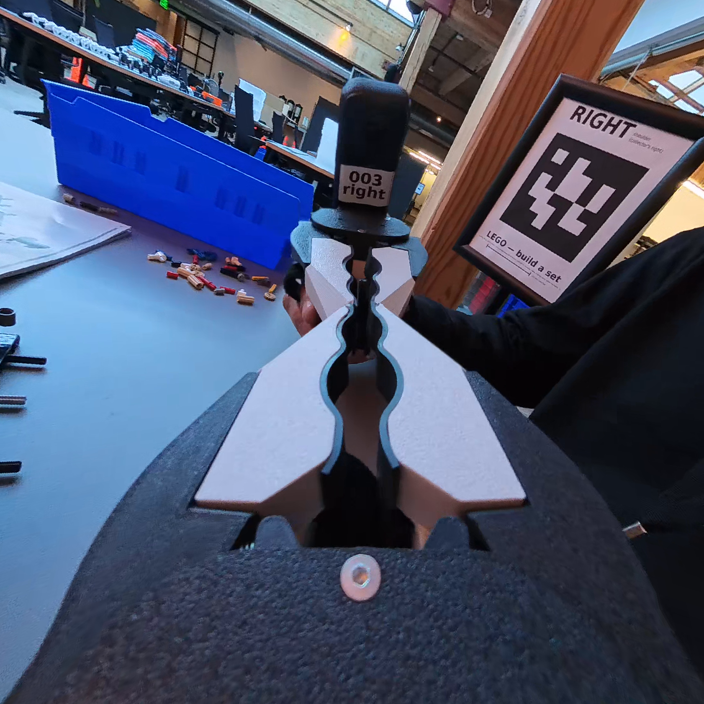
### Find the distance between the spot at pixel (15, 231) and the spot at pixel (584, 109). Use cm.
~71.8 cm

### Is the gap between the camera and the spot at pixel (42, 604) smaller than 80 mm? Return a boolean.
false

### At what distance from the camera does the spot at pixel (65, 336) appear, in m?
Around 0.226 m.

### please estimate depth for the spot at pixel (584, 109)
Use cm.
I'd say 48.9 cm.

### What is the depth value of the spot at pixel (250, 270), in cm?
The camera is 43.4 cm from the spot at pixel (250, 270).

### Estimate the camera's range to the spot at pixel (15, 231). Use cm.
Depth: 29.2 cm.

